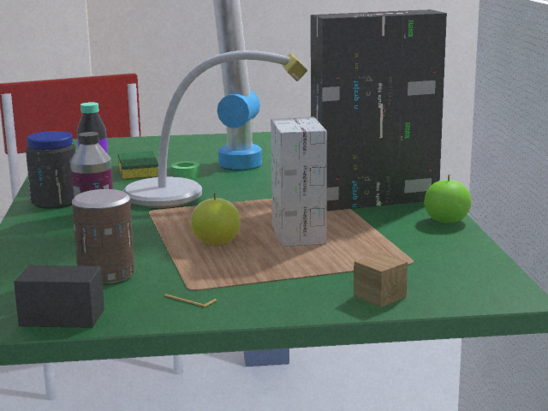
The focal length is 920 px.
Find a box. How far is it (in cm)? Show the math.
Pixel: (59, 296)
Edges: (15, 296), (103, 296)
Span in the image = 103 − 15 = 88 px
Actual span ≈ 10.0 cm
Depth = focal length × actual span ÷ span in the image = 920 × 10.0 ÷ 88 = 104.5 cm
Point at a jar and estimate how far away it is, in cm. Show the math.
Pixel: (50, 169)
Edges: (50, 131), (50, 208)
Span in the image = 208 − 131 = 77 px
Actual span ≈ 12.7 cm
Depth = focal length × actual span ÷ span in the image = 920 × 12.7 ÷ 77 = 151.7 cm
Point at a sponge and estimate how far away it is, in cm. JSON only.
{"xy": [138, 164], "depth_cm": 166.2}
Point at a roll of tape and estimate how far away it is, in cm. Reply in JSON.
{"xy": [185, 169], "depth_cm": 165.3}
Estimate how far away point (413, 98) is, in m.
1.443
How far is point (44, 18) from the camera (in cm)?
399.4
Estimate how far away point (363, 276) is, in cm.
111.5
